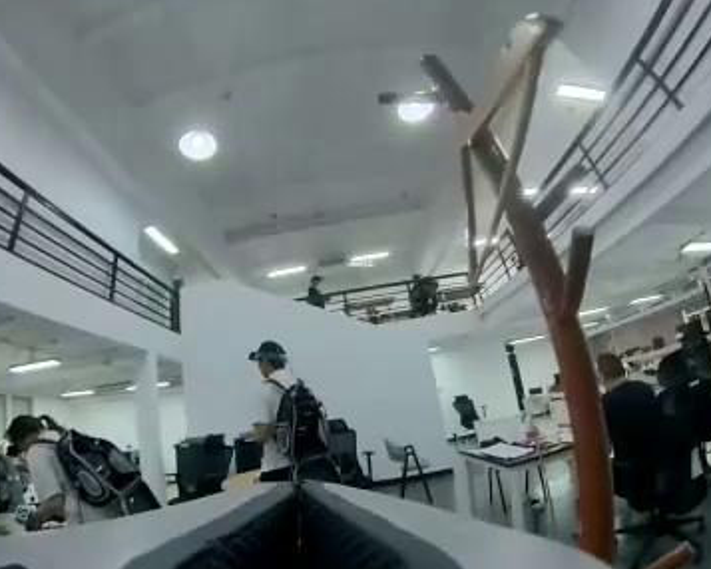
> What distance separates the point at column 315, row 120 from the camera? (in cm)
508.4 cm, roughly.
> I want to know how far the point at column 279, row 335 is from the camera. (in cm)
Its depth is about 456.3 cm.
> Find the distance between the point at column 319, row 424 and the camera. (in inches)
The point at column 319, row 424 sits about 69.7 in away.
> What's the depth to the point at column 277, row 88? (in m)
4.397 m.
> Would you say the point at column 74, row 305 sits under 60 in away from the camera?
Nope
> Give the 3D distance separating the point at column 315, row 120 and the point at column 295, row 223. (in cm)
That's roughly 282.7 cm.
